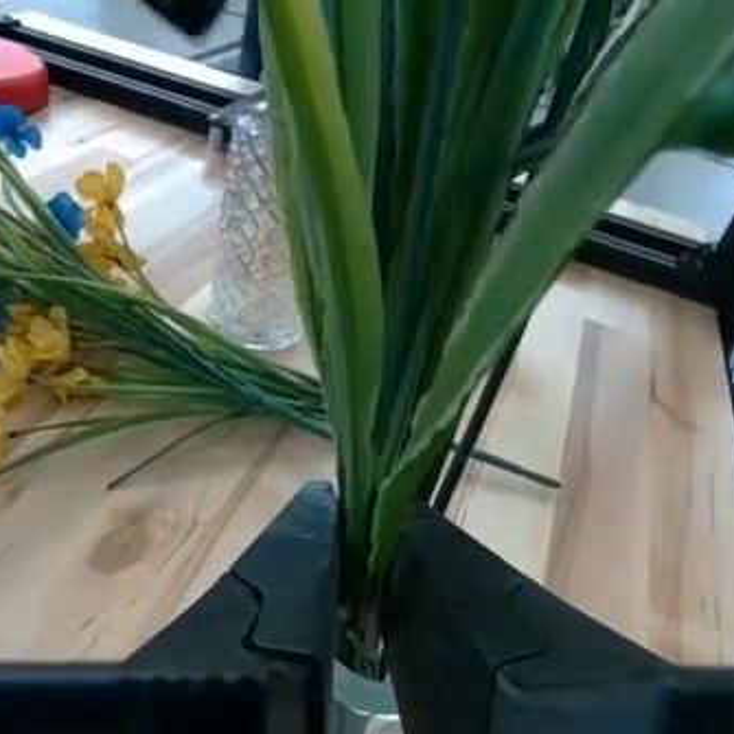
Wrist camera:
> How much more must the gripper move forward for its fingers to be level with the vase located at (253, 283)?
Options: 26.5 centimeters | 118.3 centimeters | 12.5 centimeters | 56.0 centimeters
26.5 centimeters
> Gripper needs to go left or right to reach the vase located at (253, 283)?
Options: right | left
left
